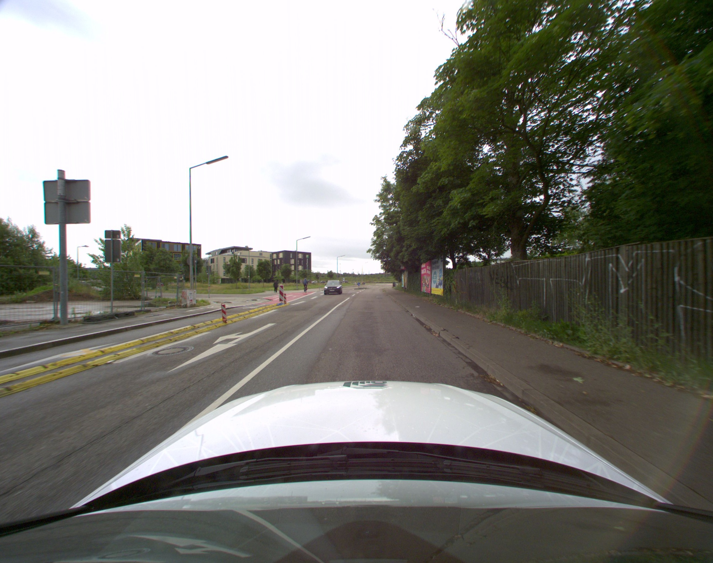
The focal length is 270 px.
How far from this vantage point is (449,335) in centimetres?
677

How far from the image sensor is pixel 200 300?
59.5 ft

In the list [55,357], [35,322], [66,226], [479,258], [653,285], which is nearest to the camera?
[653,285]

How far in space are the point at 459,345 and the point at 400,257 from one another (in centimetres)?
1203

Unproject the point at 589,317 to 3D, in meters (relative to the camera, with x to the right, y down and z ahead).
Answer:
(4.10, 0.67, 4.80)

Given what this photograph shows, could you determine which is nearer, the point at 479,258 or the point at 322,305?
the point at 322,305

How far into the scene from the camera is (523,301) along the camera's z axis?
830 centimetres

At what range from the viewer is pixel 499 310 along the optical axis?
8.44 metres

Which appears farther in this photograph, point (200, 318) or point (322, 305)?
point (322, 305)

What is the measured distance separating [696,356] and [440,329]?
4.59 metres

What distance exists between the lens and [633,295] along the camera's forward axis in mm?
4834

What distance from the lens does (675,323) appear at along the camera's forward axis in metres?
4.18

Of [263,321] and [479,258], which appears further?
[479,258]

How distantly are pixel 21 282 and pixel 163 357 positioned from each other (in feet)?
129

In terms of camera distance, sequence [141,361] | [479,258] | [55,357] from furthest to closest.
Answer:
[479,258], [55,357], [141,361]

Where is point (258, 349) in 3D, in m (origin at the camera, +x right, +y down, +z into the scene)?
(-2.27, 1.52, 5.86)

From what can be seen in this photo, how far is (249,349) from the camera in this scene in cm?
588

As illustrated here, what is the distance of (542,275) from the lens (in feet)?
24.1

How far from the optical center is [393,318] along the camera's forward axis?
34.6 ft

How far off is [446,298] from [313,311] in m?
6.90

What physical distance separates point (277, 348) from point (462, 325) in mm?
5336

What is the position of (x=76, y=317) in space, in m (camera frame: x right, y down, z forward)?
(-10.40, 1.37, 9.75)

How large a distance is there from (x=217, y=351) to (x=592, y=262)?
833cm
